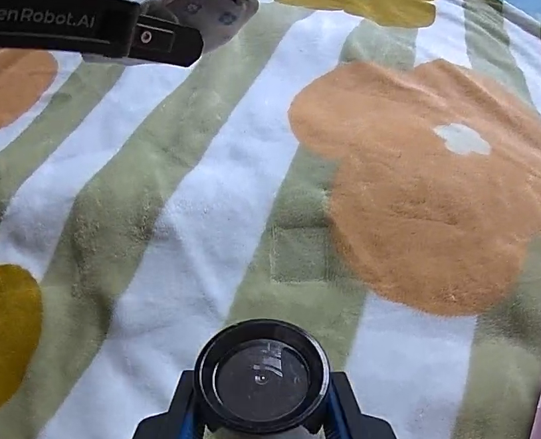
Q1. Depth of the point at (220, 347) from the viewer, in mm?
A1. 104 millimeters

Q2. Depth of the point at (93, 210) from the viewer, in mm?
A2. 269 millimeters

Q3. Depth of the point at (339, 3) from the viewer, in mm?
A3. 539 millimeters

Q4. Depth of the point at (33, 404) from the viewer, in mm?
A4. 184 millimeters

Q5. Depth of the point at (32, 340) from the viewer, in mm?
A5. 217 millimeters

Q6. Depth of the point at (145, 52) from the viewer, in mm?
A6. 144 millimeters

